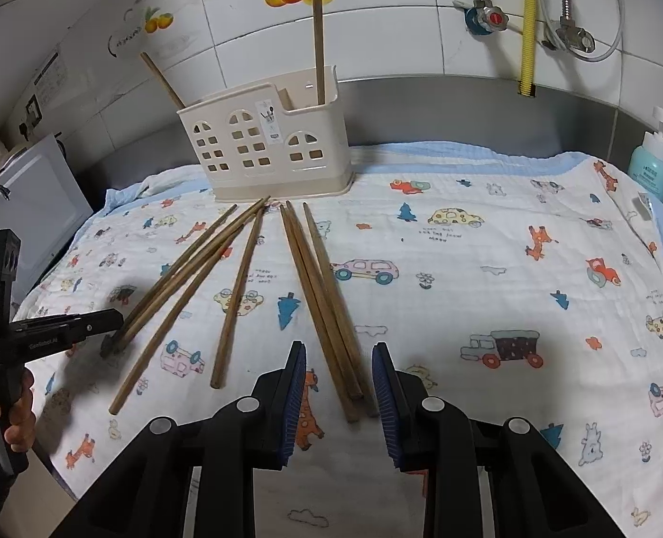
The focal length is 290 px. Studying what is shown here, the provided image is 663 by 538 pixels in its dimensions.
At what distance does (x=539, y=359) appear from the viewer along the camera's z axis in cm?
14.7

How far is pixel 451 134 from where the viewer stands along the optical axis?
36.6 cm

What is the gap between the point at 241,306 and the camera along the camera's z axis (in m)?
0.230

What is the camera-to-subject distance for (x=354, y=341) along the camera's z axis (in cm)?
18.8

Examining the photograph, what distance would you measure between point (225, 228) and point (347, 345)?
201 mm

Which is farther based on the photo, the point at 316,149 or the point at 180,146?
the point at 180,146

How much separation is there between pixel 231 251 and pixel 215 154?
0.136 meters

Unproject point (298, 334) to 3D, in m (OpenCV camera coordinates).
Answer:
(-0.023, 0.046, 0.201)

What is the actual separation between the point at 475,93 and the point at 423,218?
8.98 inches

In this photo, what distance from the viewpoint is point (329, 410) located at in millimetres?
158

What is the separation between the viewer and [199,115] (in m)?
0.284

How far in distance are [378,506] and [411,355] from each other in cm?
9.6

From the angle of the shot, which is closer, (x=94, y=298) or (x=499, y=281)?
(x=499, y=281)

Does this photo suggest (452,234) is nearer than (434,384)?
No

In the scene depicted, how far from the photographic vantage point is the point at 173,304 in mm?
251

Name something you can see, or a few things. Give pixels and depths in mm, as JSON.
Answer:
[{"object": "cloth", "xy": [479, 249], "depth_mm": 228}, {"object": "holder", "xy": [265, 145], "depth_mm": 299}]

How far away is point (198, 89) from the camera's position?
0.391 m

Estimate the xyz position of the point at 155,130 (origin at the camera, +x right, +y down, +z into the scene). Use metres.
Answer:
(-0.346, -0.274, 0.451)
